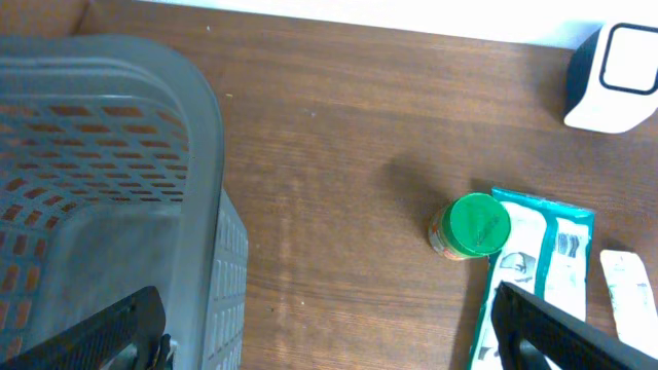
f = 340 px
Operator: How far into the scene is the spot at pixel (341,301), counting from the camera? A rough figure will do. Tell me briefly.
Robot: The spot at pixel (341,301) sits about 41 cm away.
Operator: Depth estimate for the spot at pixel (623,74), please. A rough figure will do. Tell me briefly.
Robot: 42 cm or so.
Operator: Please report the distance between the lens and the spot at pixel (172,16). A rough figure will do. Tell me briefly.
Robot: Depth: 53 cm.
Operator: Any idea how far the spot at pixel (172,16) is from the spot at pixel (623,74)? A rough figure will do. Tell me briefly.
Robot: ~65 cm
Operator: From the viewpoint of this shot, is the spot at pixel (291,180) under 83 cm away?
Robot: Yes
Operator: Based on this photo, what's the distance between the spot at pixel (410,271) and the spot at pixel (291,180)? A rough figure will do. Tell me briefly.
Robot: Looks like 20 cm.
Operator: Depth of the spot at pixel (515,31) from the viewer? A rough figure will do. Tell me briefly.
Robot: Its depth is about 50 cm.
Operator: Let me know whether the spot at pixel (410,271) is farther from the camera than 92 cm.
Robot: No
